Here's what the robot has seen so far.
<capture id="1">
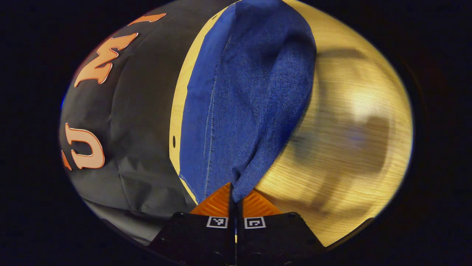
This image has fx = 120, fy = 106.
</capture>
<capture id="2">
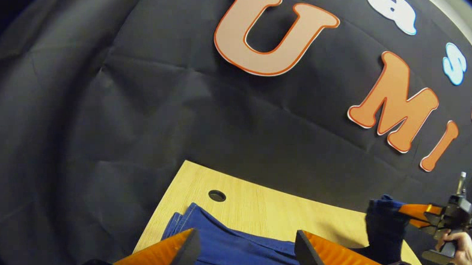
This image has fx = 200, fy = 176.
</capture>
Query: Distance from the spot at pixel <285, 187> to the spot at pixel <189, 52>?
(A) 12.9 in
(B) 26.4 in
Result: (B)
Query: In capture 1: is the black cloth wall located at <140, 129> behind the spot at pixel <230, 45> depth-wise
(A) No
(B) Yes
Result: (B)
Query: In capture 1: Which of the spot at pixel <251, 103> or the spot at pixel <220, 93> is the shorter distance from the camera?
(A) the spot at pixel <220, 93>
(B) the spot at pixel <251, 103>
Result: (B)
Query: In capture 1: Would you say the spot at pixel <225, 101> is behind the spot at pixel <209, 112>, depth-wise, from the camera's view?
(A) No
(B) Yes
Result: (A)
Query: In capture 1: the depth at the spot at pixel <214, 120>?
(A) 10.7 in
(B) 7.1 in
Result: (B)
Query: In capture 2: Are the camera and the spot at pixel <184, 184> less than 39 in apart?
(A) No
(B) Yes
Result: (B)
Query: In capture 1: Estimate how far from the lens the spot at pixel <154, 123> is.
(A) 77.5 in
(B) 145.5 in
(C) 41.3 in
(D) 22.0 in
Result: (D)
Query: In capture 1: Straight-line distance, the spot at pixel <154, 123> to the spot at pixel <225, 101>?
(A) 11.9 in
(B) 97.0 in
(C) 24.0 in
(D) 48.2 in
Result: (C)
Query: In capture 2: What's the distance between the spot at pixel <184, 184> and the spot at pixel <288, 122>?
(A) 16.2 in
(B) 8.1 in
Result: (A)
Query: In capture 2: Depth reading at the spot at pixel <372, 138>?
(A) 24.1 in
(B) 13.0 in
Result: (A)
